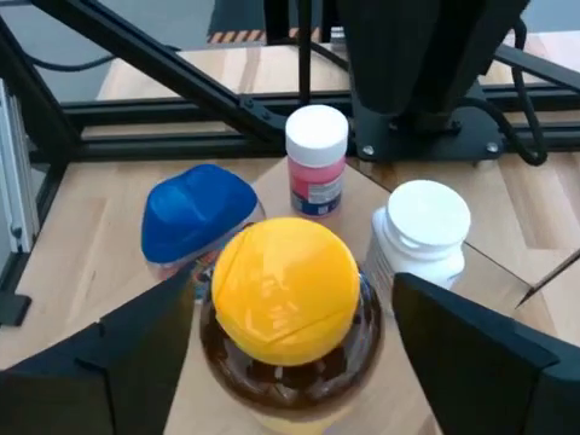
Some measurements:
The arm must reach the pink bottle at 317,151, starting from the white-capped bottle at 423,230; which direction across the image is that, right or left?
Left
If a detector's box slid from the white-capped bottle at 423,230 onto the pink bottle at 317,151 by mistake, did it slide right or left?
Left
Suppose you tipped the photo onto its side so its top edge faced right. Which of the pink bottle at 317,151 or the white-capped bottle at 423,230 would sit nearer the left edge?
The white-capped bottle
